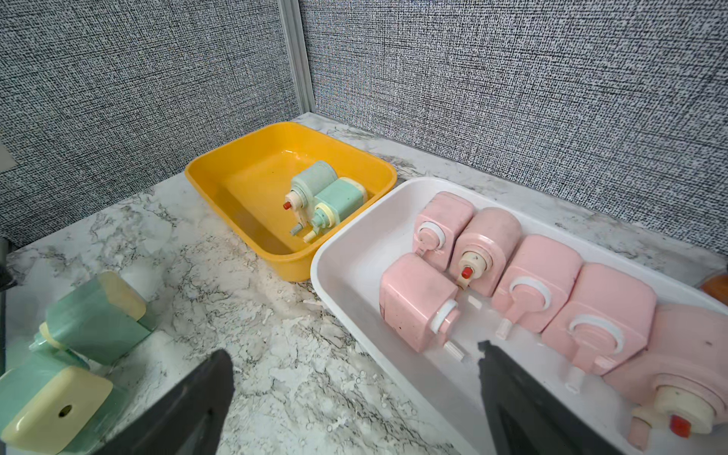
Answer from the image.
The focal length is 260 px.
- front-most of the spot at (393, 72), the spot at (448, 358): the spot at (448, 358)
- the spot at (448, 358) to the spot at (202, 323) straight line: 31cm
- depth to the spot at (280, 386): 28cm
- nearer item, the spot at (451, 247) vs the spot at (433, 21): the spot at (451, 247)
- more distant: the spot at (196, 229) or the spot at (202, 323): the spot at (196, 229)
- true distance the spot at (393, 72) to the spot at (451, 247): 48cm
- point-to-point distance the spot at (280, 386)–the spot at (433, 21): 63cm
